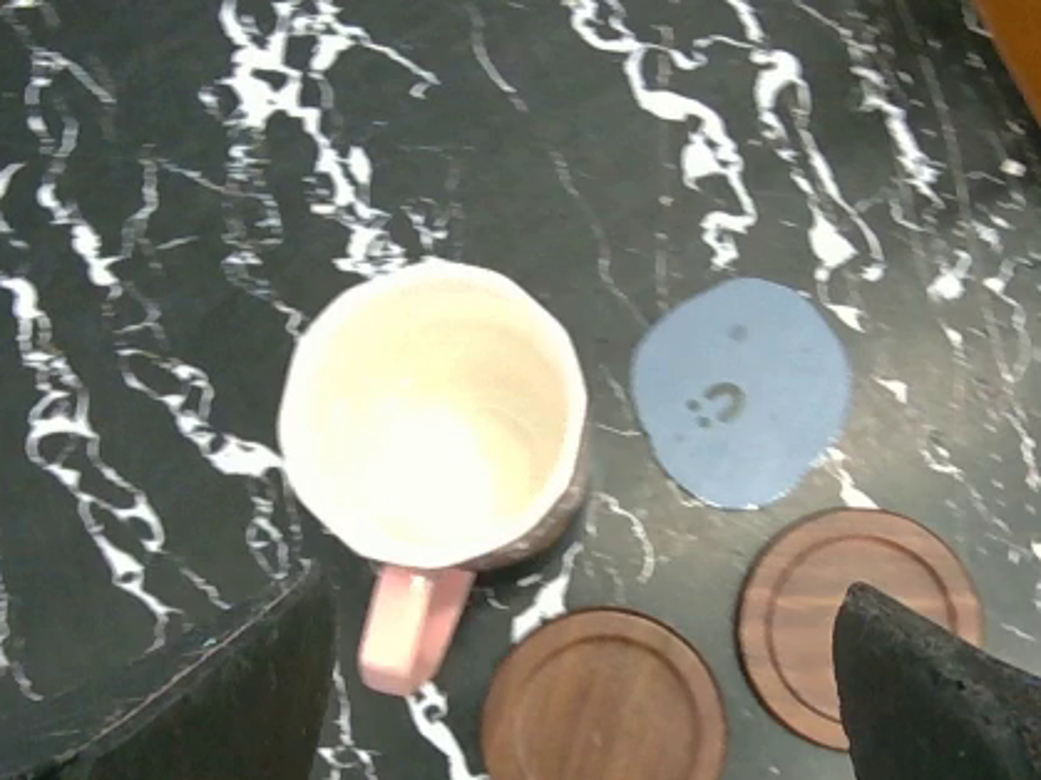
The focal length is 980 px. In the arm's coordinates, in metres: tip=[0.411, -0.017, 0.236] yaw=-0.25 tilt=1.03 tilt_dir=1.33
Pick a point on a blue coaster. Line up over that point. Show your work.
Blue coaster: at (739, 376)
Going straight down, the gripper lands at: (600, 625)
Offset right in the image ≈ 0.052 m
Offset up in the image ≈ 0.095 m
Image right, in the arm's axes = (cos(yaw), sin(yaw)) = (cos(-0.25), sin(-0.25)) = (0.969, -0.247)
Image up, in the arm's axes = (-sin(yaw), cos(yaw)) = (0.247, 0.969)
Move = offset right × image right + offset up × image up = 0.052 × (0.969, -0.247) + 0.095 × (0.247, 0.969) = (0.074, 0.079) m
Target = tip + move = (0.411, -0.017) + (0.074, 0.079) = (0.485, 0.062) m
Length of the move = √(0.074² + 0.079²) = 0.108 m
Lined up before moving (within 0.02 m)? 0.108 ≥ 0.02, so no
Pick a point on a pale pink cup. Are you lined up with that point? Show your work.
Pale pink cup: at (436, 391)
Going straight down, the gripper lands at: (600, 625)
Offset right in the image ≈ -0.048 m
Offset up in the image ≈ 0.067 m
Image right, in the arm's axes = (cos(yaw), sin(yaw)) = (cos(-0.25), sin(-0.25)) = (0.969, -0.247)
Image up, in the arm's axes = (-sin(yaw), cos(yaw)) = (0.247, 0.969)
Move = offset right × image right + offset up × image up = -0.048 × (0.969, -0.247) + 0.067 × (0.247, 0.969) = (-0.030, 0.077) m
Target = tip + move = (0.411, -0.017) + (-0.030, 0.077) = (0.381, 0.060) m
Length of the move = √((-0.030)² + 0.077²) = 0.083 m
Lined up (within 0.02 m)? 0.083 ≥ 0.02, so no
